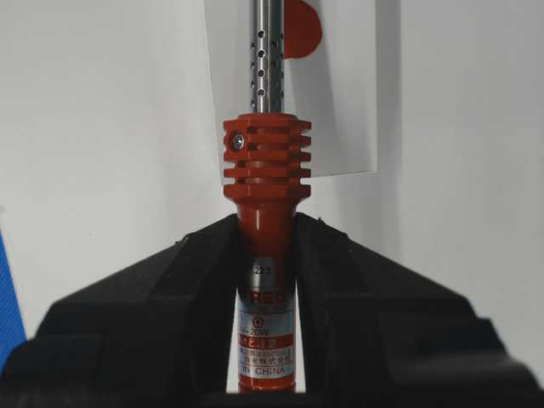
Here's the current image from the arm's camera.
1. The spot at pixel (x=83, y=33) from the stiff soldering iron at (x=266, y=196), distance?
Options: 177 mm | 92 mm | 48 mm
92 mm
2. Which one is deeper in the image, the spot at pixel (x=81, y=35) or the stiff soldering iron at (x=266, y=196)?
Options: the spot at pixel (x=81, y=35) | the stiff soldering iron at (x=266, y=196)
the spot at pixel (x=81, y=35)
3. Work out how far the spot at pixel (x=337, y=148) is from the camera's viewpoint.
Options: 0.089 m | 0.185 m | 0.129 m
0.185 m
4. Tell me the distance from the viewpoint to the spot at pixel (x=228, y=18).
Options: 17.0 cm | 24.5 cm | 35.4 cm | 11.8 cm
17.0 cm
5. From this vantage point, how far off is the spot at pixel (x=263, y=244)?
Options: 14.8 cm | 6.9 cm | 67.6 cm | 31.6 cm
14.8 cm
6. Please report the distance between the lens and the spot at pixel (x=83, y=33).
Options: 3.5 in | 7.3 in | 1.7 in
7.3 in
